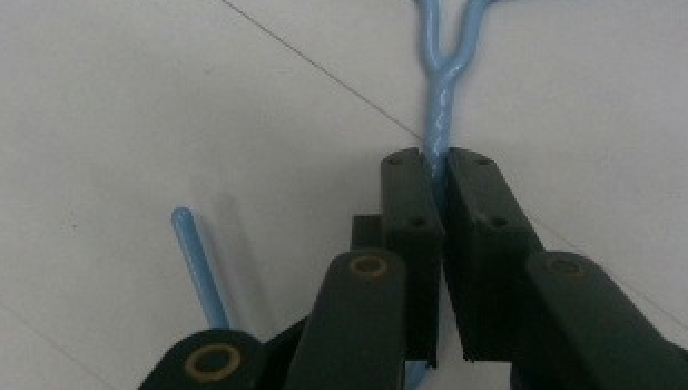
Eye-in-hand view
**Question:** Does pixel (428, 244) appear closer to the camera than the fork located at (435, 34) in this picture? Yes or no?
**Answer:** yes

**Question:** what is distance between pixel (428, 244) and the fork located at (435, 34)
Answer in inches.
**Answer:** about 2.3 in

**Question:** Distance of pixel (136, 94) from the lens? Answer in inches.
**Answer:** about 4.7 in

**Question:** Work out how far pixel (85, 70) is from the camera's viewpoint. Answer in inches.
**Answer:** about 4.7 in

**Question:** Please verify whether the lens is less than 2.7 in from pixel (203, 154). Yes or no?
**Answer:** no

